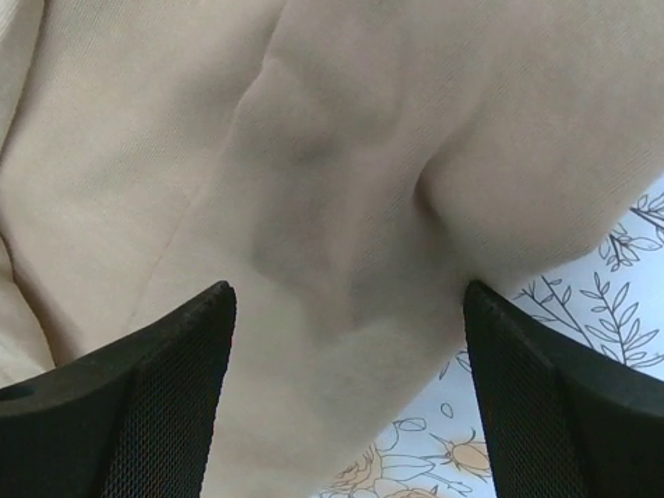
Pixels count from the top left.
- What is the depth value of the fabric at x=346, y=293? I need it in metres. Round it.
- Close to 0.16 metres.
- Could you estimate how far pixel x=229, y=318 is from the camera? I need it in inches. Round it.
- About 6 inches.
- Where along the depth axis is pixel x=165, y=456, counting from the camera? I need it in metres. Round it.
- Pixel x=165, y=456 sits about 0.10 metres away.
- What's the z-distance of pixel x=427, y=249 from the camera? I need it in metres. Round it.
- It's about 0.15 metres away.
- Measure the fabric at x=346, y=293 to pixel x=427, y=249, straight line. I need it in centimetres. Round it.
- Around 3 centimetres.
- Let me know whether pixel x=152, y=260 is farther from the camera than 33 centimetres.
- No
